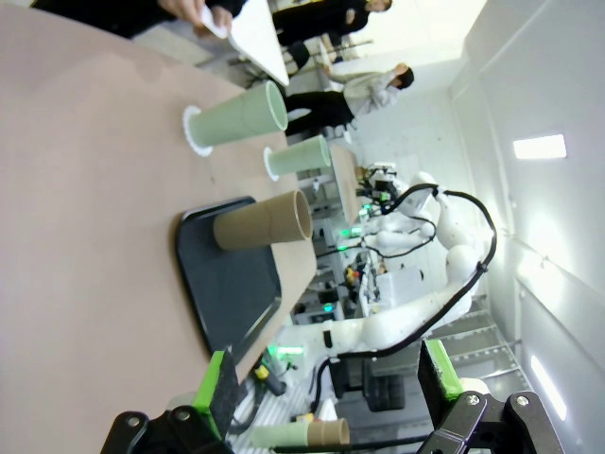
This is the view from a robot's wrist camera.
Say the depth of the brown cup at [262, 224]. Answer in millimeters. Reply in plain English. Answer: In this image, the depth of the brown cup at [262, 224] is roughly 557mm.
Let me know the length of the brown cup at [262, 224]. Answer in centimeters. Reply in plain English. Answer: Physically, the brown cup at [262, 224] is about 17.2cm in length.
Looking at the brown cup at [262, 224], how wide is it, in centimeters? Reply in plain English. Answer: The width across the brown cup at [262, 224] works out to 7.2cm.
